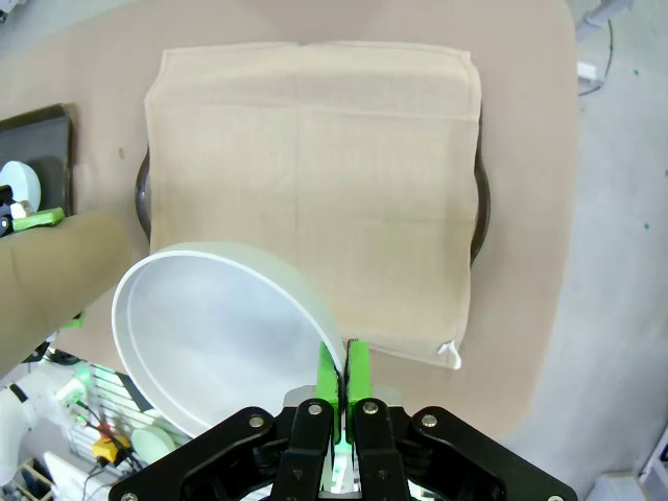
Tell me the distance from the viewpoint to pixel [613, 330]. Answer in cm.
124.9 centimetres
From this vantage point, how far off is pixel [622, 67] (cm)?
101.6 centimetres
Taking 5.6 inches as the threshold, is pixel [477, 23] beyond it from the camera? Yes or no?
Yes
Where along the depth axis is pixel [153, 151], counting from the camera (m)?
0.431 metres
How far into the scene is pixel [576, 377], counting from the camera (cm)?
131.6 centimetres
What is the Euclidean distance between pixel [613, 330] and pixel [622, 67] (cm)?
105.4 centimetres
